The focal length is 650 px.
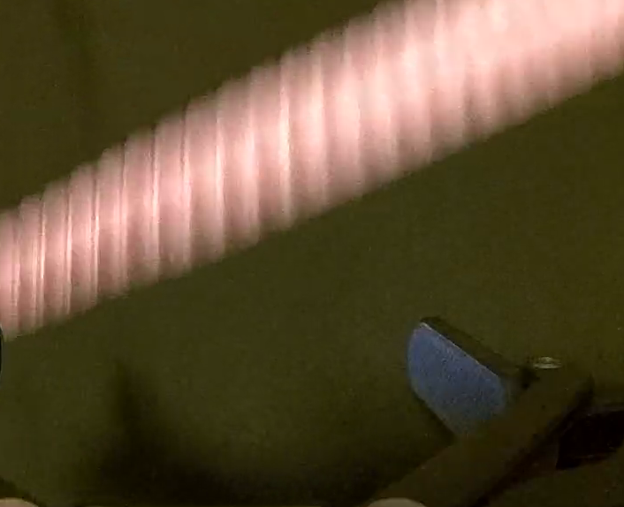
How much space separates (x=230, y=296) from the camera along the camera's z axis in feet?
0.688

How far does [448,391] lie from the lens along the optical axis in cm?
12.1

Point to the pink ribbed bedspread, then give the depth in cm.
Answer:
(283, 138), 22.3 cm

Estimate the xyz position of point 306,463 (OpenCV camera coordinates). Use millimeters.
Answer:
(0, 61, 187)

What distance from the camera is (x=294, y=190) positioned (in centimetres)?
21.6

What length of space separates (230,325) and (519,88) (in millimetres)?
120

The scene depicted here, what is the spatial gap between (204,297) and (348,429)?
0.063 m

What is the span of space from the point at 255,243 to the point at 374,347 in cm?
5.2

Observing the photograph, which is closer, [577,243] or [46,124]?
[577,243]

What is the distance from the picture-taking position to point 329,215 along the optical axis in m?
0.210

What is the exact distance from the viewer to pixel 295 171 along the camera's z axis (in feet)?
0.716

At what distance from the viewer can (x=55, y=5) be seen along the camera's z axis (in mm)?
275

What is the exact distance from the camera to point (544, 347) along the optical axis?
0.181 m

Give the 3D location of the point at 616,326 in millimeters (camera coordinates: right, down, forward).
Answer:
(88, 22, 177)

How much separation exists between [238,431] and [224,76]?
12.7 cm

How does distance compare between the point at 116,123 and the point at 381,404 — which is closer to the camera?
the point at 381,404

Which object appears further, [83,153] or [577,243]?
[83,153]

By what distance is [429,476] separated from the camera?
72mm
